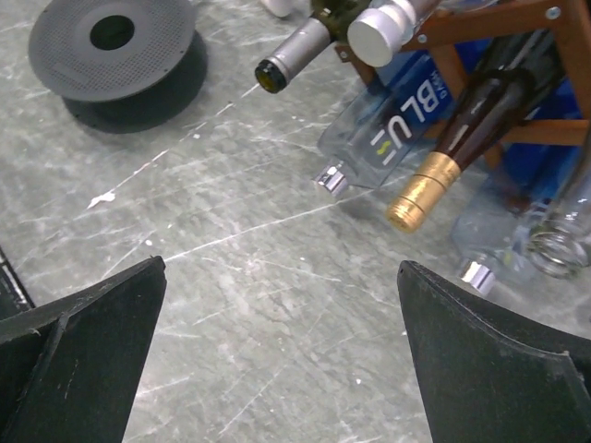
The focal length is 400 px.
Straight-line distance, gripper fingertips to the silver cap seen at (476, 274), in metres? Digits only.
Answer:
0.247
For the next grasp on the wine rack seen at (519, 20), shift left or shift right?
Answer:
right
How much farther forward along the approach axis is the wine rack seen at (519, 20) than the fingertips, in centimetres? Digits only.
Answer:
19.6
